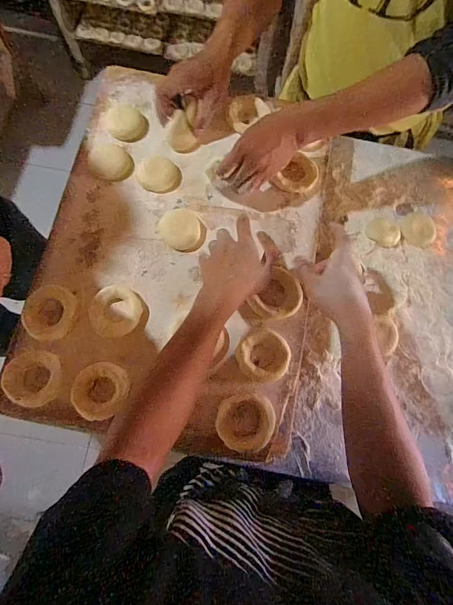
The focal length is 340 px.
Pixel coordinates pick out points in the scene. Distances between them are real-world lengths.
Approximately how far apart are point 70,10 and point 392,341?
187.9cm

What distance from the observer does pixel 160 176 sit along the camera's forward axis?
1.856ft

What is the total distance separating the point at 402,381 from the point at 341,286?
0.257 metres

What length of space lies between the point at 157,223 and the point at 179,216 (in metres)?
0.038

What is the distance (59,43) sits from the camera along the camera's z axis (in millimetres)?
1623

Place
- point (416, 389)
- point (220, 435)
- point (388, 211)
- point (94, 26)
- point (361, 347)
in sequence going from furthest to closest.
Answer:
point (94, 26)
point (388, 211)
point (416, 389)
point (220, 435)
point (361, 347)

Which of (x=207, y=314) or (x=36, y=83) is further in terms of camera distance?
(x=36, y=83)

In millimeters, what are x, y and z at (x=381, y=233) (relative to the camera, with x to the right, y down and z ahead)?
(278, -123, 608)

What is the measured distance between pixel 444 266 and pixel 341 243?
299 mm

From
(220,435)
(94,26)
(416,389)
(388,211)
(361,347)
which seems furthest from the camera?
(94,26)

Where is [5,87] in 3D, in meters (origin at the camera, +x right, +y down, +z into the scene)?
(-0.989, -0.961, 1.520)

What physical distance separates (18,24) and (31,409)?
70.97 inches

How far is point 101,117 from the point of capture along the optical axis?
583 mm

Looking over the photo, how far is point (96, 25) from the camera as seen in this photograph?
5.040 ft

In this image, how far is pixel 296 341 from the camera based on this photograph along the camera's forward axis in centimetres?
52.0

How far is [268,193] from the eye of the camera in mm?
577

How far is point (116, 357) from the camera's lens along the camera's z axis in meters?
0.490

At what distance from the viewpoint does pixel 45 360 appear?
47.5 centimetres

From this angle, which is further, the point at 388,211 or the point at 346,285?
the point at 388,211

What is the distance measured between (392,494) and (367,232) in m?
0.423

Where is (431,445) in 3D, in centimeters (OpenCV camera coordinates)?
(33.5, 23.3, 55.3)

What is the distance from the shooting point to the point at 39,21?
152.2 cm

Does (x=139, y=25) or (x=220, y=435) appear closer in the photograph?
(x=220, y=435)
